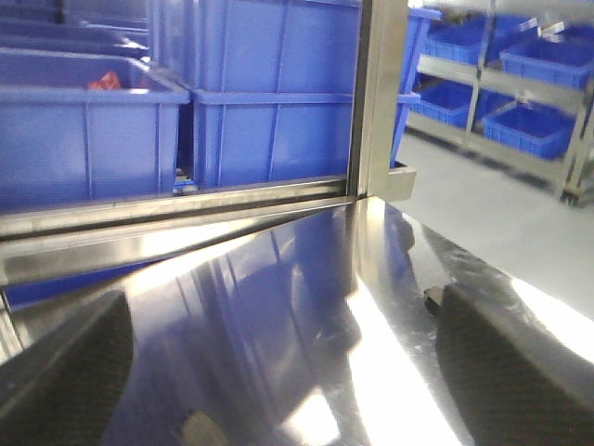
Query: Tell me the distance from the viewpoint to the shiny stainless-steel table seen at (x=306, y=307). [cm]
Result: 56.6 cm
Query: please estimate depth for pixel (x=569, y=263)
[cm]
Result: 202.7 cm
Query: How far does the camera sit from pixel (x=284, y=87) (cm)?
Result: 78.4 cm
